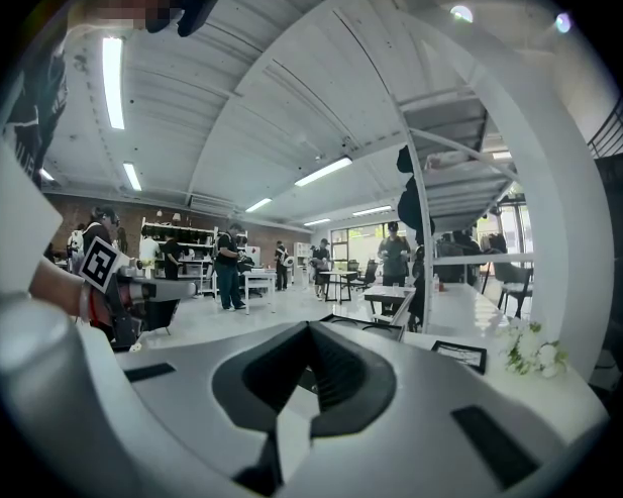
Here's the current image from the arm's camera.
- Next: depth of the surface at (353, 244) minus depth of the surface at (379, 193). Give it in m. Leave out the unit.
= 1.07
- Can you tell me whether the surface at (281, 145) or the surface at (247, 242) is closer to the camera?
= surface at (281, 145)
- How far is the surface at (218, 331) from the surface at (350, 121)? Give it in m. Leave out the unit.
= 3.68
